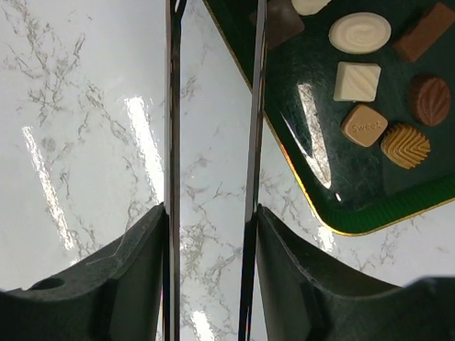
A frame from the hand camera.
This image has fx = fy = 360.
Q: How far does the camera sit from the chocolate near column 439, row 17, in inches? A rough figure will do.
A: 9 in.
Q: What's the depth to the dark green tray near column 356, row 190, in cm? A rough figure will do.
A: 28 cm.
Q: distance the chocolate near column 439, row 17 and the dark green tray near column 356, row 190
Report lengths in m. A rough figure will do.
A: About 0.13 m apart.
